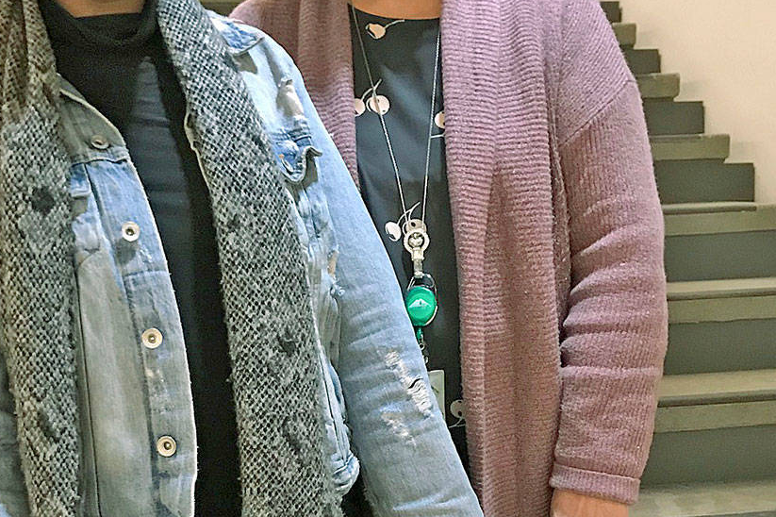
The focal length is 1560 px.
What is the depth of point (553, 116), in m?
1.420
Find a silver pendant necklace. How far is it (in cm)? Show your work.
Position in the image: (409, 217)
Endpoints: (387, 24), (425, 356)
Size in the image = sqrt((425 - 387)^2 + (356 - 24)^2) = 334 px
True size ≈ 30.0 cm
Distance from the camera = focal length * true size / size in the image = 1560 * 30.0 / 334 = 140.1 cm
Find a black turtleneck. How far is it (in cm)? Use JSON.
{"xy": [195, 275], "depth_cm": 118.8}
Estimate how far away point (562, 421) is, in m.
1.411
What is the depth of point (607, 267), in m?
1.408
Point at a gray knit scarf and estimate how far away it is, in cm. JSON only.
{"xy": [265, 389], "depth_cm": 115.4}
